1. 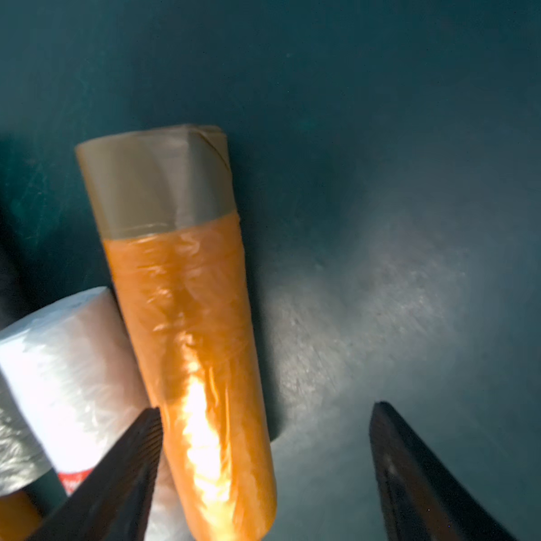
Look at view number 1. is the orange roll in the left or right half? Left.
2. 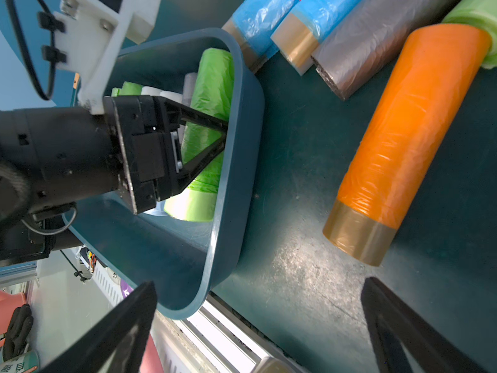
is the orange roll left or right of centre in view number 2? Right.
